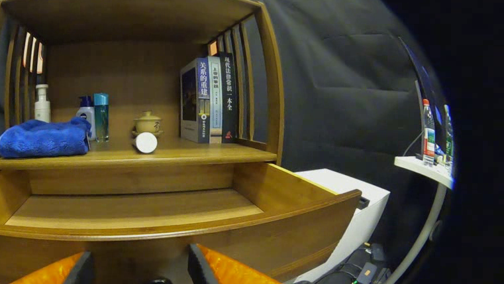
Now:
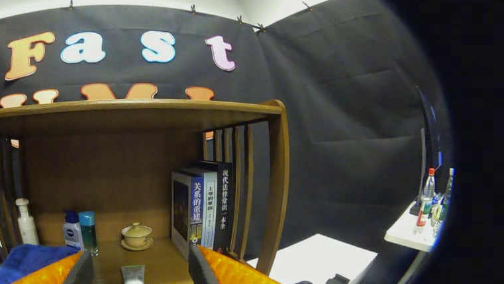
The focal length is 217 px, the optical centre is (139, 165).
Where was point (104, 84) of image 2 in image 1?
hidden
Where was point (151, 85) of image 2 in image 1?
hidden
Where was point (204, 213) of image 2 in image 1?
[211, 90]
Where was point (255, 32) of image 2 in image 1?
out of view
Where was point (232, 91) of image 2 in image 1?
hidden
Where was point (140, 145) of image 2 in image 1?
[152, 51]
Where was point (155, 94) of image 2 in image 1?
hidden
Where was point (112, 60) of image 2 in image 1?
hidden
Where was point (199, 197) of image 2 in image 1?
[204, 74]
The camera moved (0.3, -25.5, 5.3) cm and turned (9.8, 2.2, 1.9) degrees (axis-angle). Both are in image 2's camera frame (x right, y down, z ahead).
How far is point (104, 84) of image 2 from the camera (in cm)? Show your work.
Same point in image 1: hidden, so can't triangulate
Estimated depth ~ 103.6 cm
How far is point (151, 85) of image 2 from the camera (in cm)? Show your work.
Same point in image 1: hidden, so can't triangulate
Estimated depth ~ 108.7 cm
